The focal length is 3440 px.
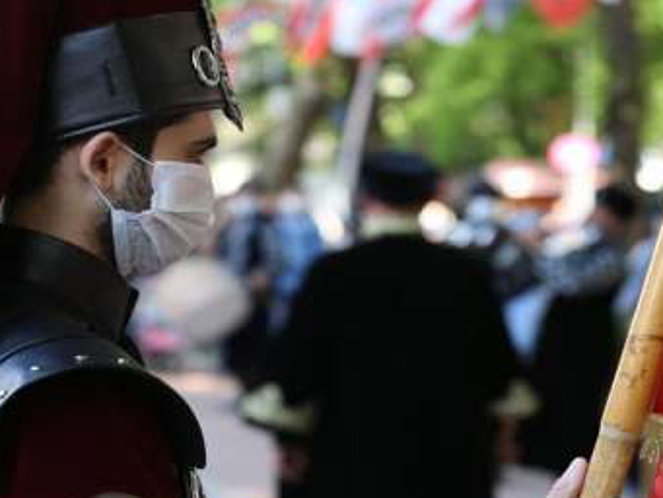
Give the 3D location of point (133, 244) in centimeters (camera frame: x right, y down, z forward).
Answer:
(-27, -1, 462)

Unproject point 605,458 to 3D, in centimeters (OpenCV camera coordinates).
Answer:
(35, 27, 444)

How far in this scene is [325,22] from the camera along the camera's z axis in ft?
94.3

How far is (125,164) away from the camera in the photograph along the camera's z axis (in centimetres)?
453

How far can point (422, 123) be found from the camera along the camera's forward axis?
214 feet

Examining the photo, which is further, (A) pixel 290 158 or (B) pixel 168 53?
(A) pixel 290 158

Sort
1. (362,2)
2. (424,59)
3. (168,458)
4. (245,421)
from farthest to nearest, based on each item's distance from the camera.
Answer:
(424,59) → (362,2) → (245,421) → (168,458)

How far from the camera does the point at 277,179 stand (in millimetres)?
47276

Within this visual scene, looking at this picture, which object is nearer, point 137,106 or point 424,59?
point 137,106

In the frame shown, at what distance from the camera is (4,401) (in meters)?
3.96

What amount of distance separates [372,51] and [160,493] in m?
25.0

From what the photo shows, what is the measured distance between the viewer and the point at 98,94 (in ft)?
14.3

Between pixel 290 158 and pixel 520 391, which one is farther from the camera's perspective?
pixel 290 158

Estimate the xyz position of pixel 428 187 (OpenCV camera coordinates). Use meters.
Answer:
(0.36, -0.23, 12.89)

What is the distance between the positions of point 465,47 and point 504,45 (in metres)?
0.85

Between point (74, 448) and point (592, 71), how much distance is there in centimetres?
5623

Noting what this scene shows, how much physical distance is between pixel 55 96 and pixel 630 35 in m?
30.5

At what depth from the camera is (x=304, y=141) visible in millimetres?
48995

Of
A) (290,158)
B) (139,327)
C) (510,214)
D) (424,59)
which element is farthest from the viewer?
(424,59)

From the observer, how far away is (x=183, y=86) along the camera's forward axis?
4.58 meters

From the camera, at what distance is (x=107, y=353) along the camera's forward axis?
4081mm

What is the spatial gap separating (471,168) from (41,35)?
225 ft

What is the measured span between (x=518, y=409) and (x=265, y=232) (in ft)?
67.3
